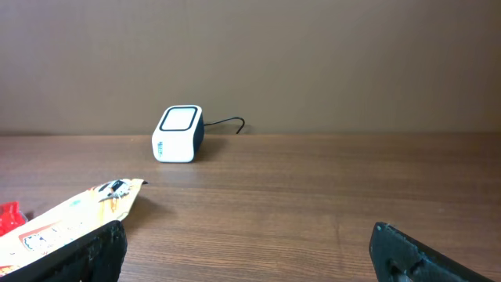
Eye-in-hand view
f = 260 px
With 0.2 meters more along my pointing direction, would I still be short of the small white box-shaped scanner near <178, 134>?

Yep.

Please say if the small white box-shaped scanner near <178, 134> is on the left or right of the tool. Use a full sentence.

With respect to the fingers, the small white box-shaped scanner near <178, 134> is located on the left.

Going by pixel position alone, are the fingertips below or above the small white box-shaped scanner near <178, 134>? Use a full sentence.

In the photo, the fingertips are below the small white box-shaped scanner near <178, 134>.

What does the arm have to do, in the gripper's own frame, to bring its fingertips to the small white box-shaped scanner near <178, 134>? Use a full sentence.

In the end effector's own frame, reaching the small white box-shaped scanner near <178, 134> takes a move of 0.144 meters to the left, 0.131 meters down and 0.399 meters forward.

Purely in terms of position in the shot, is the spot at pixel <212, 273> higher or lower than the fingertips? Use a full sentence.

In the shot, the spot at pixel <212, 273> appears lower than the fingertips.

